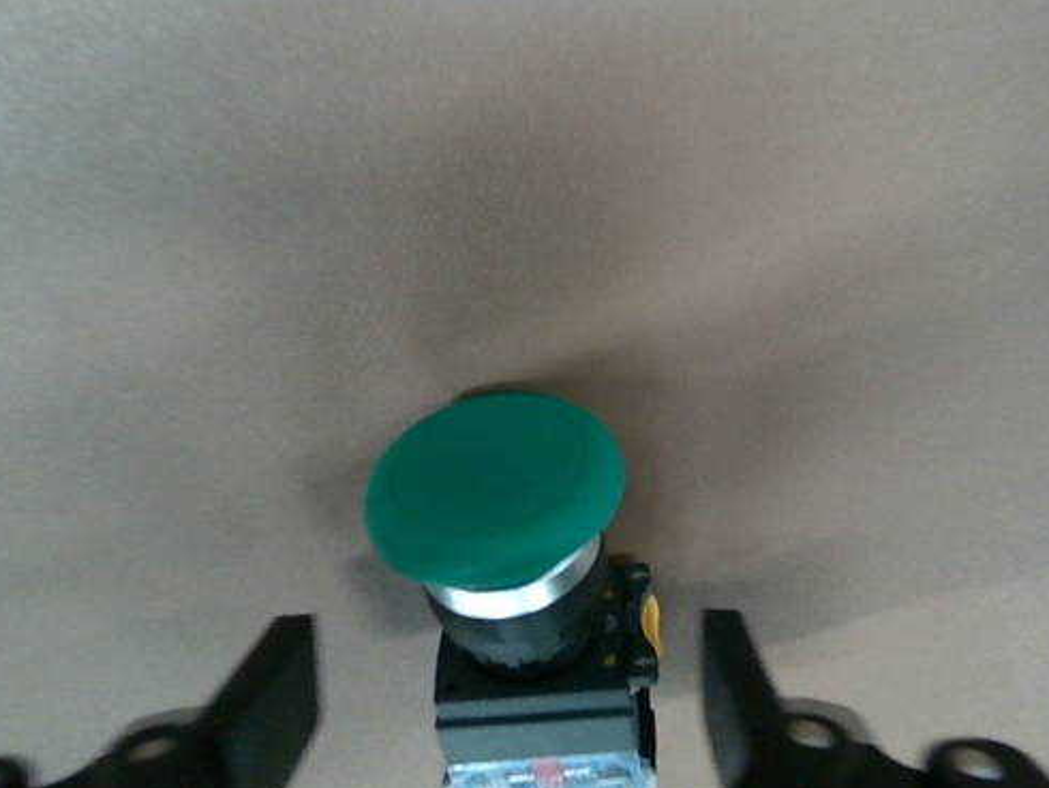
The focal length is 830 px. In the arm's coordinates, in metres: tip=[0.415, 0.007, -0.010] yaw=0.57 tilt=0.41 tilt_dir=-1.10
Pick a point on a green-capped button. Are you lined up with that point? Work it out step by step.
Green-capped button: pixel (502, 482)
Spot straight below the gripper: (511, 644)
Gap right in the picture ≈ 0.003 m
Gap up in the picture ≈ 0.056 m
Picture right, in the arm's axes = (cos(yaw), sin(yaw)) = (cos(0.57), sin(0.57)) = (0.842, 0.540)
Picture up, in the arm's axes = (-sin(yaw), cos(yaw)) = (-0.540, 0.842)
Move = gap right × picture right + gap up × picture up = 0.003 × (0.842, 0.540) + 0.056 × (-0.540, 0.842) = (-0.028, 0.049) m
Target = tip + move = (0.415, 0.007) + (-0.028, 0.049) = (0.387, 0.056) m
Length of the move = √((-0.028)² + 0.049²) = 0.056 m
Lined up (within 0.02 m)? 0.056 ≥ 0.02, so no
